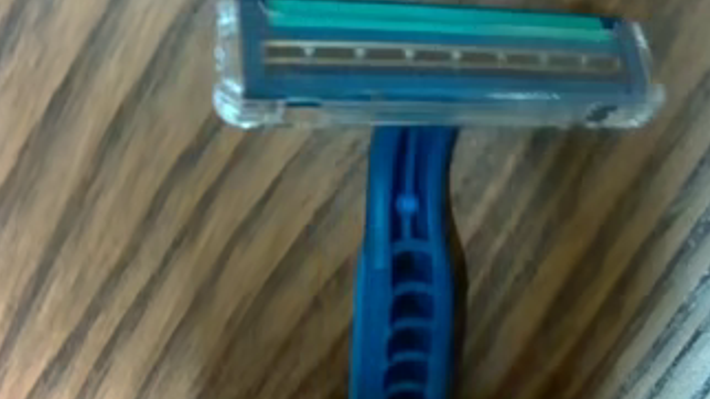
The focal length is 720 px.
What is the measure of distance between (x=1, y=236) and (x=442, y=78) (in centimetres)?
6.8

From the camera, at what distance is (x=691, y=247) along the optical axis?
8.2 centimetres

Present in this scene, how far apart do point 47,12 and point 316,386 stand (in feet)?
0.196

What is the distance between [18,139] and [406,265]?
54 mm

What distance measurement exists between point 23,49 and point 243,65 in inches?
1.35

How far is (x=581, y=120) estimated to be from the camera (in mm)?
78

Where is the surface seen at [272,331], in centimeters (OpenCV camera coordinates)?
(-1.1, 1.8, 10.0)

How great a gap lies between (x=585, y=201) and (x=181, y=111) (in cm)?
5.1

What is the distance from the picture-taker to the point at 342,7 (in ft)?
0.265

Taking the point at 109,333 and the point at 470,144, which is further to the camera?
the point at 109,333

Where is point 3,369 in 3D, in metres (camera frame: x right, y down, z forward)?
(-0.052, 0.025, 0.113)

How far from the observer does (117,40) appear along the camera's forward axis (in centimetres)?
9.1

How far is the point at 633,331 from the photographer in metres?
0.087

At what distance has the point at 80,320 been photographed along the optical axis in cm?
10.7

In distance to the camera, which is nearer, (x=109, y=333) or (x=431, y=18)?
(x=431, y=18)

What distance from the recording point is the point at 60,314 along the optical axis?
107 mm

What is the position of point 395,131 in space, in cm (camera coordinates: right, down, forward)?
(0.5, -0.8, 8.4)

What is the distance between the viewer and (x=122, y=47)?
92mm

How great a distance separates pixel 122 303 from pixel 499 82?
62 millimetres

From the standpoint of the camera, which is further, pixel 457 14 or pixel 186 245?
pixel 186 245

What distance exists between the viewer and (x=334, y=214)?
92 millimetres
